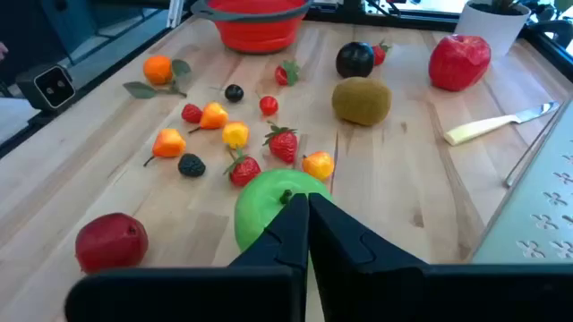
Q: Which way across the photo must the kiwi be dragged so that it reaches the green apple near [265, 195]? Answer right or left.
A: Left
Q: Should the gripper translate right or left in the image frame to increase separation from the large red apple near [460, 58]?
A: Left
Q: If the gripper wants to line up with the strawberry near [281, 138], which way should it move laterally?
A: Left
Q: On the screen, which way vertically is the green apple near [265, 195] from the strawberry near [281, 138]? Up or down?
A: Down
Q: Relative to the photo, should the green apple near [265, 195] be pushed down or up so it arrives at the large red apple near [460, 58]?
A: Up
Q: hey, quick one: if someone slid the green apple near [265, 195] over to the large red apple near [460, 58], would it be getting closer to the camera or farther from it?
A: Farther
